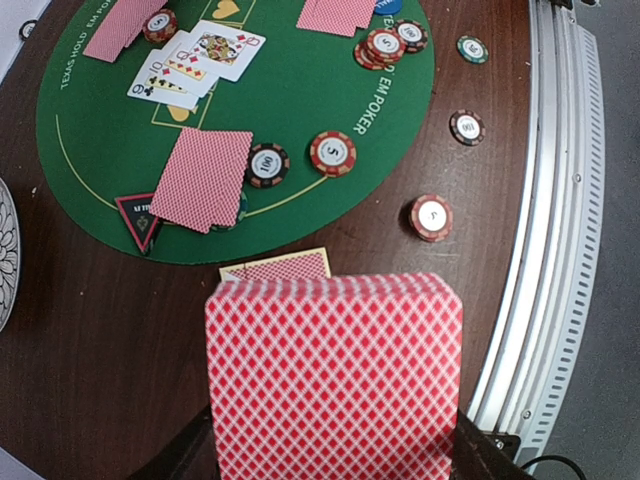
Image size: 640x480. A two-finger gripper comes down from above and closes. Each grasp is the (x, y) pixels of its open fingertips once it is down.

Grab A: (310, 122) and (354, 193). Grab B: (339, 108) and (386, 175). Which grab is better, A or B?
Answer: A

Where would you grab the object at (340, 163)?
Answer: [[299, 149], [365, 162]]

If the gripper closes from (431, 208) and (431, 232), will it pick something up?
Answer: No

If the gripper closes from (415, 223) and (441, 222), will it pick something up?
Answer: No

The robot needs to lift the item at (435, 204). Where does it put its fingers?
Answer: [[414, 187], [441, 252]]

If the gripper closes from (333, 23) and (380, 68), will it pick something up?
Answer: No

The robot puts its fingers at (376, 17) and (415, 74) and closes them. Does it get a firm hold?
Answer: Yes

